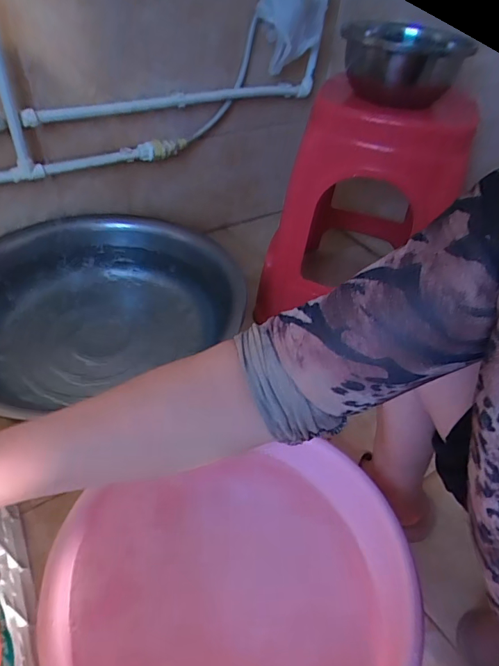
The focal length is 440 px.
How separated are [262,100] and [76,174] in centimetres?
58.2

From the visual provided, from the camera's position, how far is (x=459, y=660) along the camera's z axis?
1.861ft

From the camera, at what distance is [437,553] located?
0.674 m

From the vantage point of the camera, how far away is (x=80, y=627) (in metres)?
0.453

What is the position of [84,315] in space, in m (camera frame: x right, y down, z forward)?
(-0.339, -0.036, 0.899)

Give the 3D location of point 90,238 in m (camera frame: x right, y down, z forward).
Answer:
(-0.381, -0.227, 1.045)

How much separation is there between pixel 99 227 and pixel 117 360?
37.1 centimetres

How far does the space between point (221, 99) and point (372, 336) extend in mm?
1088

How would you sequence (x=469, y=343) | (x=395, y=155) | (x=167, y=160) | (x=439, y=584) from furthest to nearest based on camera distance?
(x=167, y=160)
(x=395, y=155)
(x=439, y=584)
(x=469, y=343)

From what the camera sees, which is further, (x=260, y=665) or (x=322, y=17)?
(x=322, y=17)

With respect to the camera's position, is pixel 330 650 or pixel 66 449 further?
pixel 330 650

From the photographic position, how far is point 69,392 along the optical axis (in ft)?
2.602

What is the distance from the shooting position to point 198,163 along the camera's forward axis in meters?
1.231

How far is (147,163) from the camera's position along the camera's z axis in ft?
3.618

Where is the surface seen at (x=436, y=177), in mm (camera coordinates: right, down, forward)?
(333, -277, 779)

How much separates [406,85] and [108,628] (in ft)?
3.121

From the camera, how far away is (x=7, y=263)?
3.117ft

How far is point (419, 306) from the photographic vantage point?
0.781 feet

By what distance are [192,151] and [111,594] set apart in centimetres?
106.6

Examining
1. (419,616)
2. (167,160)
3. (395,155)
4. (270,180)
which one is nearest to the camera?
(419,616)

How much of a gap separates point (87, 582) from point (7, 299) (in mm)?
635

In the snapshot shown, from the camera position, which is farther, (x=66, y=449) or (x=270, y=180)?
(x=270, y=180)

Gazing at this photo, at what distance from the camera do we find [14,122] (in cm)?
83.7
